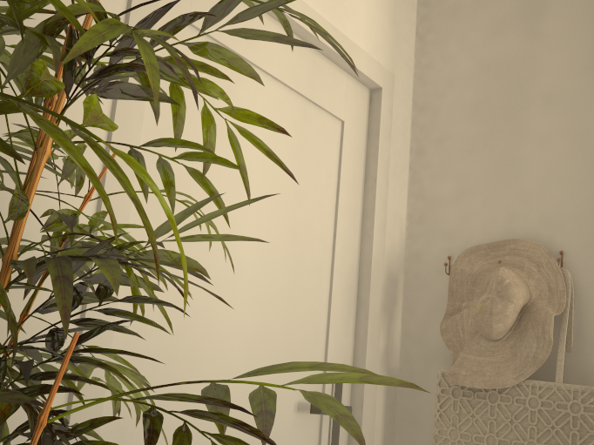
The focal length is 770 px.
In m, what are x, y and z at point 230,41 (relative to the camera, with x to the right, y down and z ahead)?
(-0.14, -0.39, 1.66)

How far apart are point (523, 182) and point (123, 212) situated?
1.13 meters

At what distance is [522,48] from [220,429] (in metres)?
1.70

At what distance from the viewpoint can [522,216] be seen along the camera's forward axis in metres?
2.00

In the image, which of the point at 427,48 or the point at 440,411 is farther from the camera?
the point at 427,48

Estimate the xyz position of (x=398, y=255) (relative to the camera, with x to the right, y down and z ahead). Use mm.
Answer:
(284, 93, 2151)

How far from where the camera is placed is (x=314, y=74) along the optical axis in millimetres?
1917

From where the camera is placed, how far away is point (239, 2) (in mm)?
743

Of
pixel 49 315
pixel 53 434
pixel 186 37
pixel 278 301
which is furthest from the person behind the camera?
pixel 278 301

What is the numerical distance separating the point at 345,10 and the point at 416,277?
0.75 meters

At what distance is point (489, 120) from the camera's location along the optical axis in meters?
2.12

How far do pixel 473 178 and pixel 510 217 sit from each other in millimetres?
162

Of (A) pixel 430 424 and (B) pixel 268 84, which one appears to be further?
(A) pixel 430 424

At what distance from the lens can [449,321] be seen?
1.99 metres

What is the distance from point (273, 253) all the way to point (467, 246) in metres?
0.61

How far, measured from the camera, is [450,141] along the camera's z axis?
2.18 metres

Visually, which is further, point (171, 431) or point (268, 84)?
point (268, 84)

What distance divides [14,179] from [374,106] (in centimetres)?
141

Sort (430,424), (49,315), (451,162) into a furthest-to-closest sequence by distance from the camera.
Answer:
1. (451,162)
2. (430,424)
3. (49,315)

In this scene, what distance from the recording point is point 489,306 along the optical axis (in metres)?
1.86

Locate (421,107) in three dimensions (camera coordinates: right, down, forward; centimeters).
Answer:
(37, -34, 226)

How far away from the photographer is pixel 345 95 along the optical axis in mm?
2030

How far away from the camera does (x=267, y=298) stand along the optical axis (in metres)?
1.72
